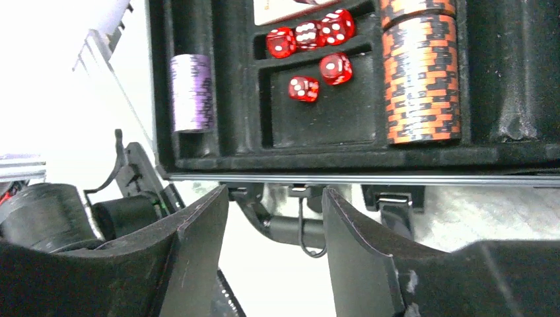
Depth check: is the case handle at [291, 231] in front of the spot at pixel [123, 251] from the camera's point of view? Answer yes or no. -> No
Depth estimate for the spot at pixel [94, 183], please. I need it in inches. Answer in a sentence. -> The range from the camera to the spot at pixel [94, 183] is 18 inches.
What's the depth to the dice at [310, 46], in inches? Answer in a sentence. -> Relative to the camera, the dice at [310, 46] sits at a depth of 9 inches.
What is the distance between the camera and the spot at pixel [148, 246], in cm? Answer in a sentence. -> The estimated depth of the spot at pixel [148, 246] from the camera is 7 centimeters.
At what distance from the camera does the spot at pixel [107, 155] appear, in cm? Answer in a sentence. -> In this image, the depth of the spot at pixel [107, 155] is roughly 42 centimeters.
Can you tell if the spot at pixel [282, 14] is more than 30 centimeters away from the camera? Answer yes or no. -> No
